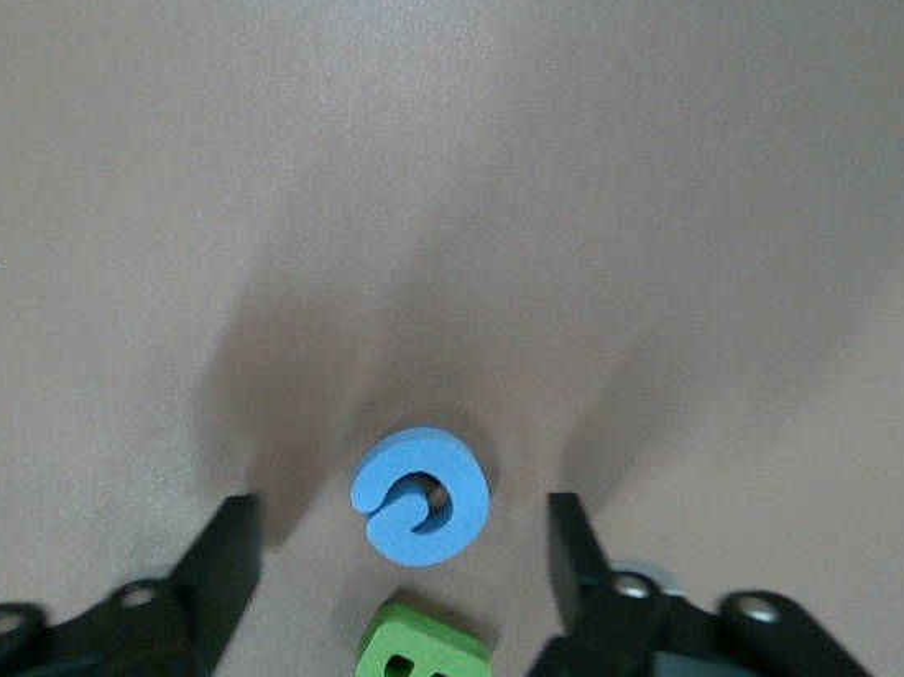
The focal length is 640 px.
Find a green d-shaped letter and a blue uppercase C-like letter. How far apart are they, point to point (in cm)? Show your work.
Green d-shaped letter: pixel (405, 643), depth ≈ 15.3 cm
Blue uppercase C-like letter: pixel (416, 538), depth ≈ 15.1 cm
Difference in the image plane ≈ 2.7 cm
Depth difference = 15.3 - 15.1 = 0.2 cm
Straight-line distance = sqrt(difference in the image plane^2 + depth difference^2) = sqrt(2.7^2 + 0.2^2) = 2.7 cm
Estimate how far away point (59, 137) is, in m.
0.143
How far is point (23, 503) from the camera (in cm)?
15.3
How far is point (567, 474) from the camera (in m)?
0.159
